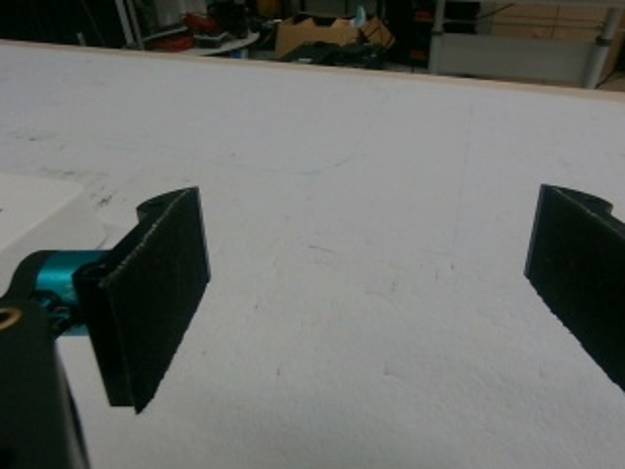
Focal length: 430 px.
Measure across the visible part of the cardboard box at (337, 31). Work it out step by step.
True size ≈ 66.5 cm
Edges: (278, 37), (385, 27)
Size in pixels = √((385 - 278)² + (37 - 27)²) = 107 px
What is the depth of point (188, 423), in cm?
13.4
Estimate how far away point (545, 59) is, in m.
1.551
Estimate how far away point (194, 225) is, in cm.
10.2
